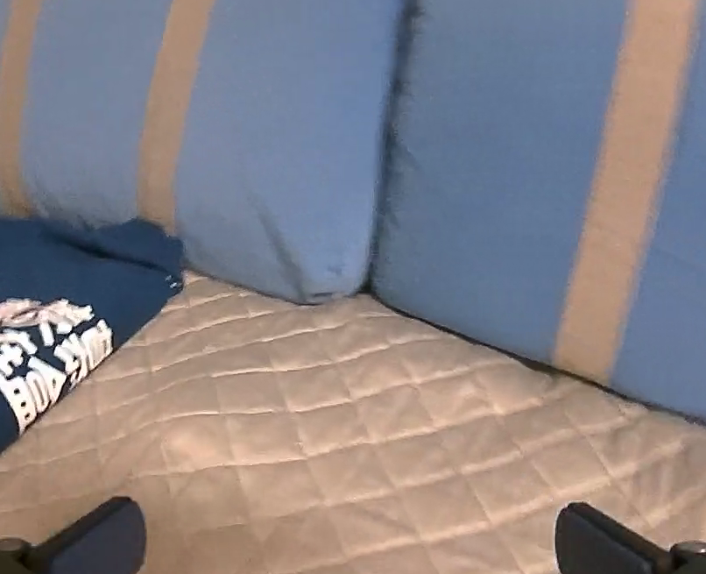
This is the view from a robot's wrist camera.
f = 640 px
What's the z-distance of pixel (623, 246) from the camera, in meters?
0.429 m.
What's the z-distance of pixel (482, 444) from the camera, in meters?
0.440 m.
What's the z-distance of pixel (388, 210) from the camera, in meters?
0.528 m.
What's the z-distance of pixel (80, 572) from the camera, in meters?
0.094 m.
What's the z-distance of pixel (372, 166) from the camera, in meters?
0.524 m.
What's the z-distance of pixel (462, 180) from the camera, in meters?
0.482 m.
